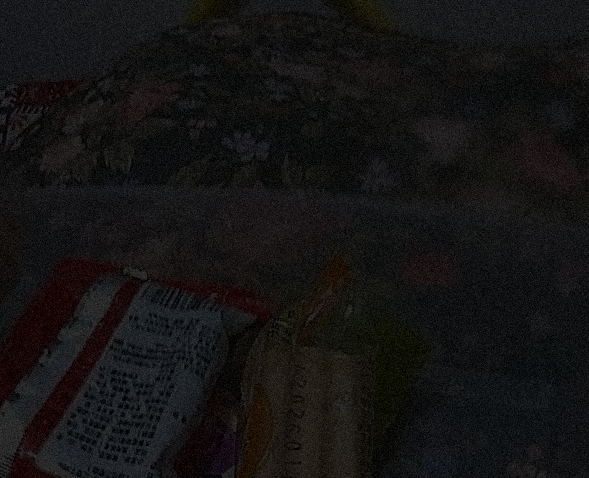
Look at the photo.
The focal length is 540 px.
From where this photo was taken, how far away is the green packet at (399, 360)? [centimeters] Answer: 15.5 centimetres
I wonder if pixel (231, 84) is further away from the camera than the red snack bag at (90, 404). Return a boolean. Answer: True
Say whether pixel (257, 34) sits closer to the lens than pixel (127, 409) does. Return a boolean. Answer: False
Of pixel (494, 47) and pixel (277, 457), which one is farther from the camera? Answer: Pixel (494, 47)
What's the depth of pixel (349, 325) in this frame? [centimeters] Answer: 11.5 centimetres
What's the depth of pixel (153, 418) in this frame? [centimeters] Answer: 13.2 centimetres
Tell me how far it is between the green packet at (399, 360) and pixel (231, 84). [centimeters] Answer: 27.5 centimetres
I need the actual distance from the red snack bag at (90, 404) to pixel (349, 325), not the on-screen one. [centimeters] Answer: 7.2 centimetres
